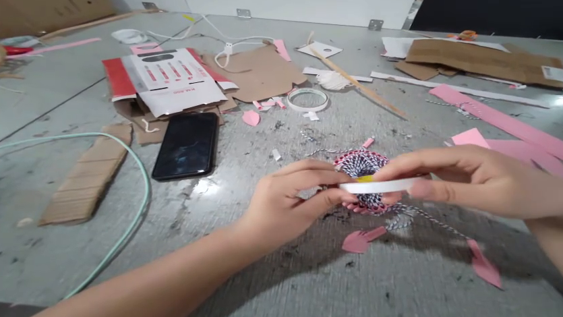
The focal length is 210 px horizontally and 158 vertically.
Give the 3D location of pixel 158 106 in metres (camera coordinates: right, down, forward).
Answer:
(-0.220, -0.129, 0.413)

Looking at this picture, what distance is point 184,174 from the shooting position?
1.137 ft

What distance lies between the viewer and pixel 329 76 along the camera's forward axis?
17.14 inches

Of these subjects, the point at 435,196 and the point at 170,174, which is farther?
the point at 170,174

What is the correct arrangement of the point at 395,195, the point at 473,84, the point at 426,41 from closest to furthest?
1. the point at 395,195
2. the point at 473,84
3. the point at 426,41

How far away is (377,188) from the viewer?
186mm

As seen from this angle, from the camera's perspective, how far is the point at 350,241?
0.270 meters

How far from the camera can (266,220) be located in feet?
0.683

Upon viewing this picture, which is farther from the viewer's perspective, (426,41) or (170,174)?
(426,41)

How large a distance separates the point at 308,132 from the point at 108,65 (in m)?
0.479

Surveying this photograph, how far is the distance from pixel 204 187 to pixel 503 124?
57.1 cm

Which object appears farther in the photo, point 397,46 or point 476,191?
point 397,46

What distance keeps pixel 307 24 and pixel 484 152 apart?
0.863m

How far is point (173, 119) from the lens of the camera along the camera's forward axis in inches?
15.80

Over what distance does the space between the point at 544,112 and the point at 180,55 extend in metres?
0.862

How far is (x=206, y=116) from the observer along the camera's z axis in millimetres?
398

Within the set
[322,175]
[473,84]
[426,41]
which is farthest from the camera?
[426,41]

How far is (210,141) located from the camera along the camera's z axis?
0.369 meters

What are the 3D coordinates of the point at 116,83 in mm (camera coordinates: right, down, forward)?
(-319, -200, 447)

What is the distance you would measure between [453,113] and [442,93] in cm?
8.7

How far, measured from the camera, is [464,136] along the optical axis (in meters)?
0.322

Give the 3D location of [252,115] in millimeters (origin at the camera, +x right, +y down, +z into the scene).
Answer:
(-54, -112, 413)

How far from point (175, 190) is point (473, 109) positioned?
0.588m
